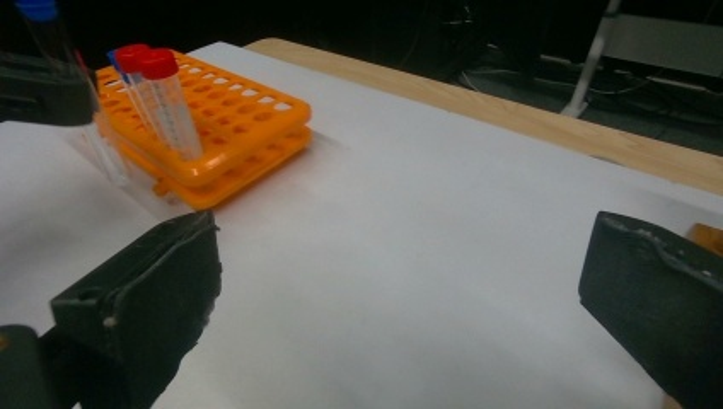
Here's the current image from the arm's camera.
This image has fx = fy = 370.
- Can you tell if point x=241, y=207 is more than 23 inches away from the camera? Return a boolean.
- false
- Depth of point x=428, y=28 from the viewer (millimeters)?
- 1451 millimeters
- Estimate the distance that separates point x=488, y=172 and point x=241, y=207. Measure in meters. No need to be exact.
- 0.21 meters
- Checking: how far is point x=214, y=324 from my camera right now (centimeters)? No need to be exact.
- 22 centimeters
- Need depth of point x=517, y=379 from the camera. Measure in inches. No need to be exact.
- 7 inches
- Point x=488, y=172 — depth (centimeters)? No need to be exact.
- 31 centimeters
